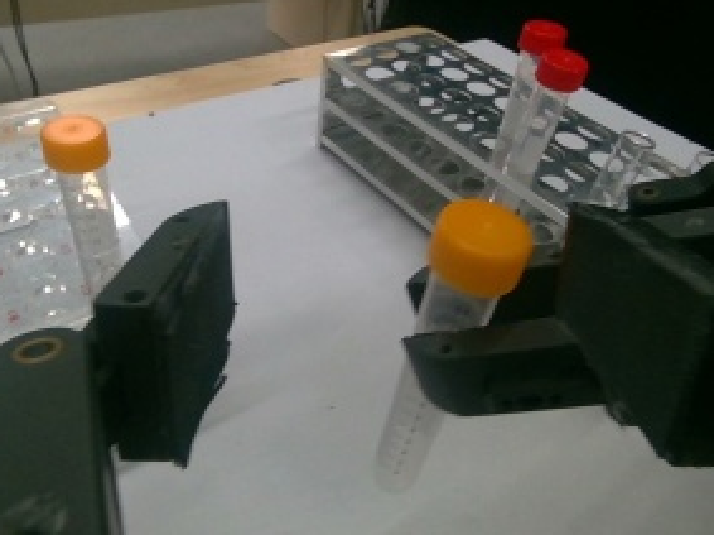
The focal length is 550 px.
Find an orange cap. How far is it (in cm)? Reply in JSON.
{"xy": [483, 238], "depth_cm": 11.5}
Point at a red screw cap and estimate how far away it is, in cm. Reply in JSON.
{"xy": [561, 66], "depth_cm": 23.9}
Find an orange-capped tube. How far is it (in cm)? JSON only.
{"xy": [74, 140], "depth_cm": 17.8}
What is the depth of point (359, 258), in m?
0.33
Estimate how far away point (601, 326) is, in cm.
8.9
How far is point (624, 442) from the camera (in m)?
0.25
